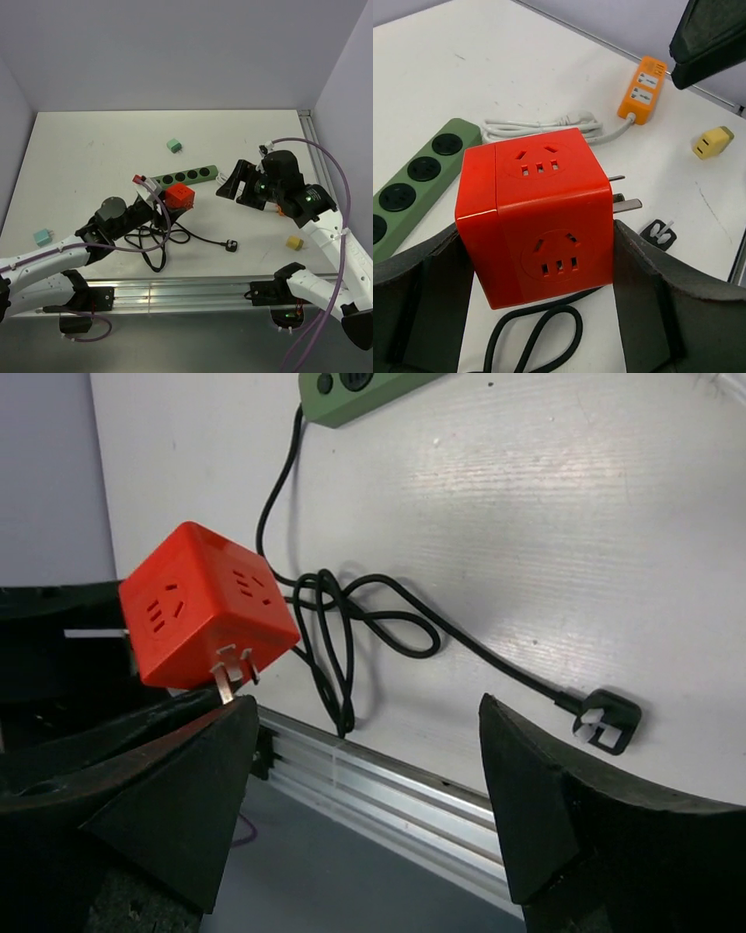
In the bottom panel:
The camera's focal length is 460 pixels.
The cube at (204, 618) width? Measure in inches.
roughly 3.0 inches
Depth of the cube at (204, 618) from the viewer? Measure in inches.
roughly 7.8 inches
